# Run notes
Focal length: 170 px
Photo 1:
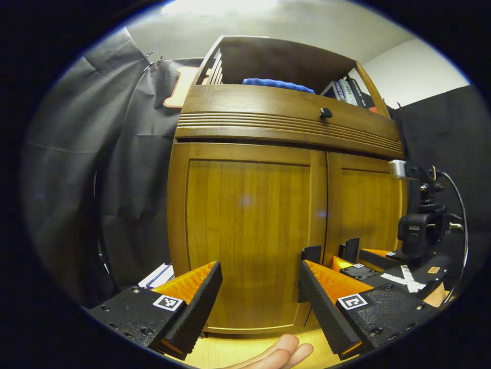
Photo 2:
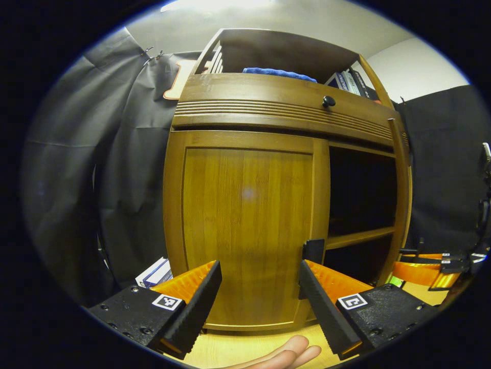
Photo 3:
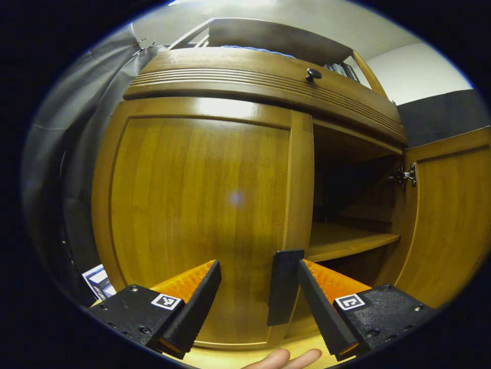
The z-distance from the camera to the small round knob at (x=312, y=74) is 193 mm.
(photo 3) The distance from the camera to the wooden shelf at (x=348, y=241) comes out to 234 mm.
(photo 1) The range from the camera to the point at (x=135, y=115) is 552 mm.
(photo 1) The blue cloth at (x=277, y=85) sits 325 mm from the camera.
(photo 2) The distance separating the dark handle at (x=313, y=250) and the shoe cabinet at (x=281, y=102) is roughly 307 mm.
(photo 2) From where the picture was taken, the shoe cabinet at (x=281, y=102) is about 268 mm away.
